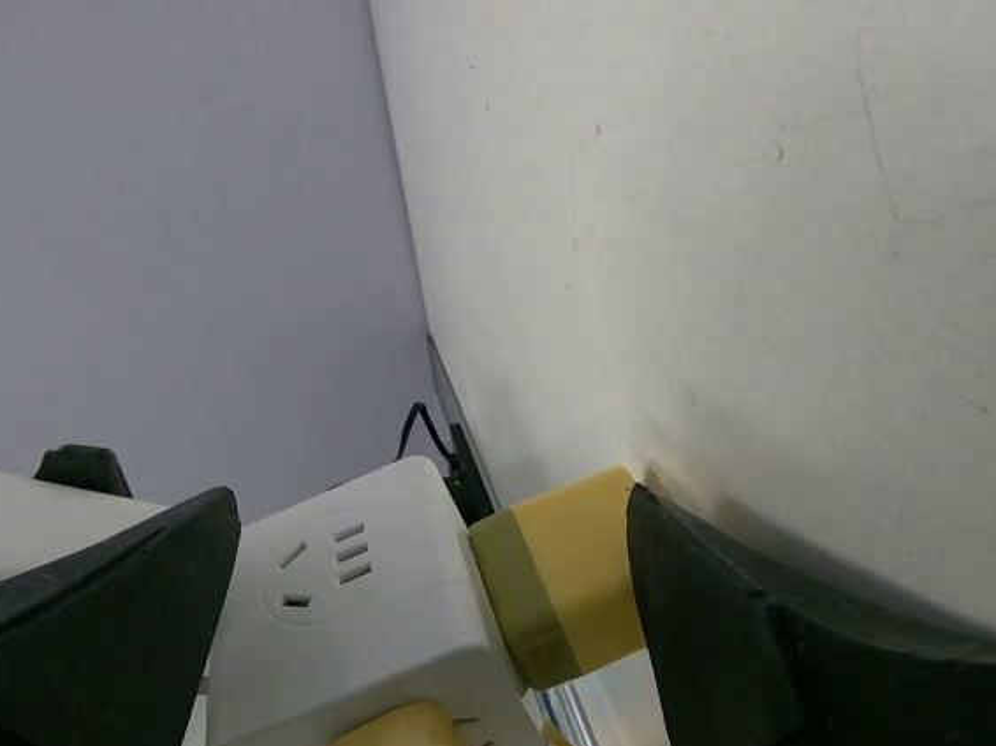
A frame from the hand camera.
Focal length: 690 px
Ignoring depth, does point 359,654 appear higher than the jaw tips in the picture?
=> No.
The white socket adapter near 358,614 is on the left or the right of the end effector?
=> That's left.
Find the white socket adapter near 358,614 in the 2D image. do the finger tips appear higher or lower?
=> In the 2D image, the finger tips appear higher than the white socket adapter near 358,614.
